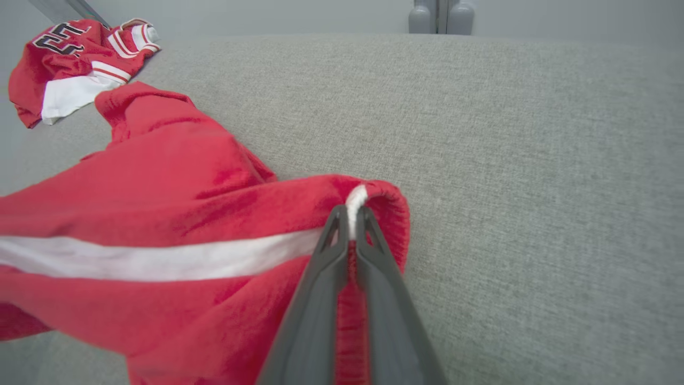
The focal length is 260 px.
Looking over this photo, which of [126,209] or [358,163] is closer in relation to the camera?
[126,209]

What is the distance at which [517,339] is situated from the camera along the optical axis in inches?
4.05

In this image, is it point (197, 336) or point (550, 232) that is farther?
point (550, 232)

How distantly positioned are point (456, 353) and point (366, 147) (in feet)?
0.383

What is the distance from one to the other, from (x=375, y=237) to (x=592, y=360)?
0.098 meters

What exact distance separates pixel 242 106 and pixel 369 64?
11.1 cm

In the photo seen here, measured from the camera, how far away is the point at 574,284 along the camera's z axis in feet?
0.349

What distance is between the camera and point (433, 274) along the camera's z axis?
12.2cm

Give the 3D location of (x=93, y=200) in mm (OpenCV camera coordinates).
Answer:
(-109, 4, 111)

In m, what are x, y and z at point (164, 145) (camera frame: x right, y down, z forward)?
(-0.085, -0.022, 0.124)

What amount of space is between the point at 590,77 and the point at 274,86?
0.738 ft

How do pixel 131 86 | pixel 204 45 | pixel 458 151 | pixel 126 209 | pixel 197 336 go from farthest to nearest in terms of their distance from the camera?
pixel 204 45 → pixel 131 86 → pixel 458 151 → pixel 126 209 → pixel 197 336

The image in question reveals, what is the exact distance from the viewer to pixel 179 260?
9.2 cm

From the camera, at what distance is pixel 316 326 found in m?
0.058

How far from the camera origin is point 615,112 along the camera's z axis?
0.141 meters

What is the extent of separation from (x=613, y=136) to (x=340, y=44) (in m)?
0.210

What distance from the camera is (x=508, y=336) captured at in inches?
4.11

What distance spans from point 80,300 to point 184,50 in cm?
33.8

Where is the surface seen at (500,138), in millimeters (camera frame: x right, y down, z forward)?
(90, -30, 148)

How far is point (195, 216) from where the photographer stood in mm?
97

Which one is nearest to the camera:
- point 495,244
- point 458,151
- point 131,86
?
point 495,244

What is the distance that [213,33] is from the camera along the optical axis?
684 mm

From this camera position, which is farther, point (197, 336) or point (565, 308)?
point (565, 308)
